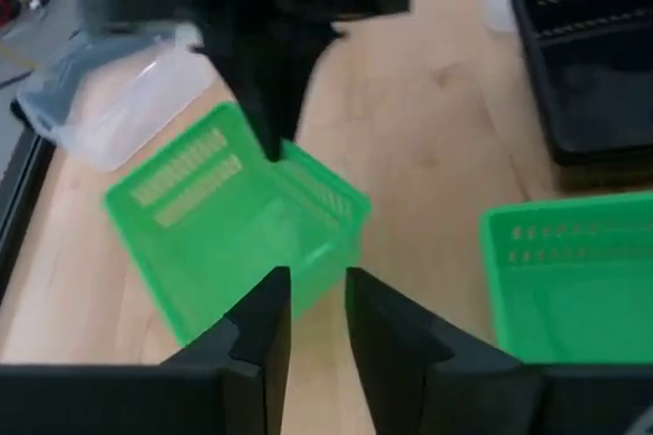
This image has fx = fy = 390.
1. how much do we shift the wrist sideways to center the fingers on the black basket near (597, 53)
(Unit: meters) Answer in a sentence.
The arm's lateral step to align the jaws with the black basket near (597, 53) is 0.22 m right.
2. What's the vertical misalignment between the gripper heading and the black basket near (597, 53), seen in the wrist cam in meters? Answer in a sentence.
Aligning the fingers with the black basket near (597, 53), as seen in the wrist camera, takes a vertical move of 0.07 m up.
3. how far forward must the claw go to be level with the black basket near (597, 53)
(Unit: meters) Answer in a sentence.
Counting only the direction the gripper points, the black basket near (597, 53) is ahead of the jaw tips by 0.22 m.
